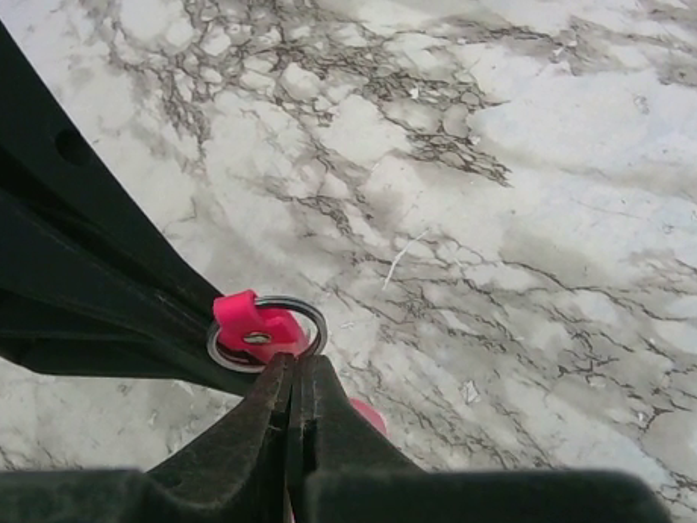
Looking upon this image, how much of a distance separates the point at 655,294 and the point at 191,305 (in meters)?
0.222

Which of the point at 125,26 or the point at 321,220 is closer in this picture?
the point at 321,220

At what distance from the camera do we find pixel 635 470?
0.813 ft

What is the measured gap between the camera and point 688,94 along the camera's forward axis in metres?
0.323

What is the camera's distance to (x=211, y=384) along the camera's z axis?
169 millimetres

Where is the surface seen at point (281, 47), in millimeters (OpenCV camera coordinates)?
(-49, -153, 433)

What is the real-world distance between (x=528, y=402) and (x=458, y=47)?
0.229 metres

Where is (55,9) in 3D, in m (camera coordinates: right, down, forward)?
(-0.273, -0.234, 0.551)

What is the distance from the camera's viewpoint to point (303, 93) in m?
0.406

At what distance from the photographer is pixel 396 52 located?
39.8cm

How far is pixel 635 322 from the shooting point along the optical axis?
27.6 cm

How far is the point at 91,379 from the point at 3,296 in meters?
0.207

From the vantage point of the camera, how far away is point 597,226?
11.91 inches

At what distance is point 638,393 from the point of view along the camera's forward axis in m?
0.261

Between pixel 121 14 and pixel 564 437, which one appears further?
pixel 121 14

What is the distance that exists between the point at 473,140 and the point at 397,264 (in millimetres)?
87

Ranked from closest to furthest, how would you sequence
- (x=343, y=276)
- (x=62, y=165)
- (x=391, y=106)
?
(x=62, y=165)
(x=343, y=276)
(x=391, y=106)

